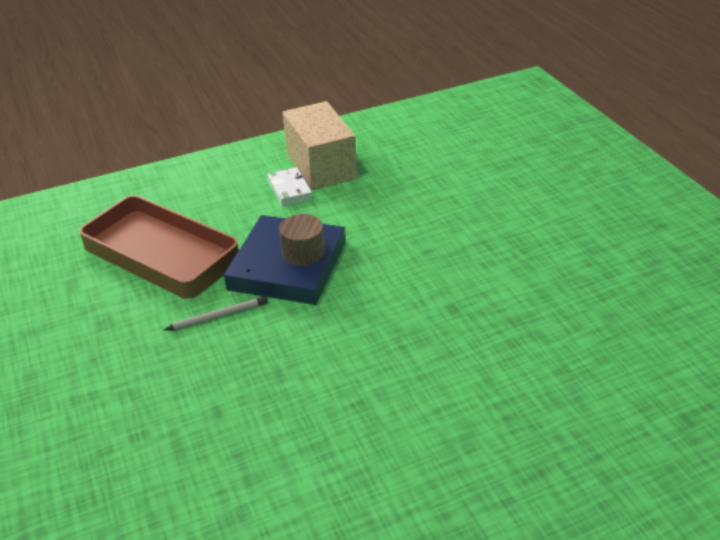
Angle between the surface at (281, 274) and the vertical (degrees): 90
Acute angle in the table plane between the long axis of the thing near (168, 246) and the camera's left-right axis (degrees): 35
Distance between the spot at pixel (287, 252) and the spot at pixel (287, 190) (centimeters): 16
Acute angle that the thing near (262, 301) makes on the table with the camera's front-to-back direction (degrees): 69
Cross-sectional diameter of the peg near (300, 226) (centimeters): 5
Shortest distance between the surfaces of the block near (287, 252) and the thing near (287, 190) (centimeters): 5
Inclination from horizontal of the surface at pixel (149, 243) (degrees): 0
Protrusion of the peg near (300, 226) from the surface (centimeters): 4
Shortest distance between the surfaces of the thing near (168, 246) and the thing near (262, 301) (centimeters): 4
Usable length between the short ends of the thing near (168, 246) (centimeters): 18
